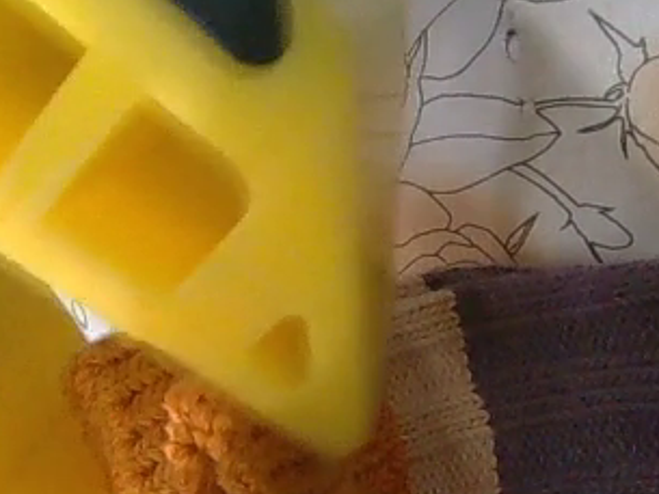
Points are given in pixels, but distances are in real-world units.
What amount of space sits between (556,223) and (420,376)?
0.025 m

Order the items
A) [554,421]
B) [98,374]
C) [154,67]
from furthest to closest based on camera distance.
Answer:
[554,421]
[98,374]
[154,67]

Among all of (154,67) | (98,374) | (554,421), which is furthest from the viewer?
(554,421)

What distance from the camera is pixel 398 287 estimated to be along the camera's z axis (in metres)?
0.114

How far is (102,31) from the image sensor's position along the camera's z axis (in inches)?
1.82

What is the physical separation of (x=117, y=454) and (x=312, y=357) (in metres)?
0.021

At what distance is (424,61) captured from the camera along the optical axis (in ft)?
0.378

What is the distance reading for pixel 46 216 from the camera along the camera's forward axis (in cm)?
5.2

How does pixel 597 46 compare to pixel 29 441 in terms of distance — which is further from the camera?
pixel 597 46

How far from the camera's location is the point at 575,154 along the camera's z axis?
104 mm

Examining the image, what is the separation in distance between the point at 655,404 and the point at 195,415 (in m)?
0.058

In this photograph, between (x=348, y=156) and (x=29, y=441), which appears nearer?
(x=348, y=156)

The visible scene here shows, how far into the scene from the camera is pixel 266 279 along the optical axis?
2.22 inches

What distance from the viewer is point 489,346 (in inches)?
4.12

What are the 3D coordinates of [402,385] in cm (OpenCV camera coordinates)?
(0.9, 1.7, 10.4)

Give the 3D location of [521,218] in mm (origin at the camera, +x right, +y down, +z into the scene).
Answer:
(24, -3, 107)

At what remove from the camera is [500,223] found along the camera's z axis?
10.9cm

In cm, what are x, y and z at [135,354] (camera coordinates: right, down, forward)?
(-1.6, 0.9, 6.9)

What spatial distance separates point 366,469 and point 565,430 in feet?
0.081

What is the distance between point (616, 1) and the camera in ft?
0.335

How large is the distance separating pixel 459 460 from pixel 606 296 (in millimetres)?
26

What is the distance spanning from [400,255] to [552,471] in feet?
0.114
